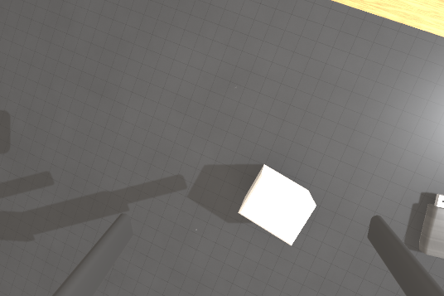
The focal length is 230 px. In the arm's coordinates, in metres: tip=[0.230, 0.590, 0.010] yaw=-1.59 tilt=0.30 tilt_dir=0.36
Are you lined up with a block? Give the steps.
Block: pixel (277, 205)
Going straight down, the gripper lands at: (258, 189)
Offset right in the image ≈ 0.012 m
Offset up in the image ≈ -0.010 m
Image right, in the arm's axes = (cos(yaw), sin(yaw)) = (cos(-1.59), sin(-1.59)) = (-0.019, -1.000)
Image up, in the arm's axes = (-sin(yaw), cos(yaw)) = (1.000, -0.019)
Move = offset right * image right + offset up * image up = 0.012 * (-0.019, -1.000) + (-0.010) * (1.000, -0.019) = (-0.010, -0.012) m
Target = tip + move = (0.230, 0.590) + (-0.010, -0.012) = (0.220, 0.578) m
Distance to move = sqrt((-0.010)^2 + (-0.012)^2) = 0.016 m
Lined up (within 0.02 m)? 0.016 < 0.02, so yes
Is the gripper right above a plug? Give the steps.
Plug: pixel (440, 226)
Going straight down, the gripper lands at: (258, 189)
Offset right in the image ≈ 0.129 m
Offset up in the image ≈ -0.030 m
Image right, in the arm's axes = (cos(yaw), sin(yaw)) = (cos(-1.59), sin(-1.59)) = (-0.019, -1.000)
Image up, in the arm's axes = (-sin(yaw), cos(yaw)) = (1.000, -0.019)
Move = offset right * image right + offset up * image up = 0.129 * (-0.019, -1.000) + (-0.030) * (1.000, -0.019) = (-0.032, -0.128) m
Target = tip + move = (0.230, 0.590) + (-0.032, -0.128) = (0.198, 0.462) m
Distance to move = sqrt((-0.032)^2 + (-0.128)^2) = 0.132 m
Lined up (within 0.02 m)? 0.132 >= 0.02, so no
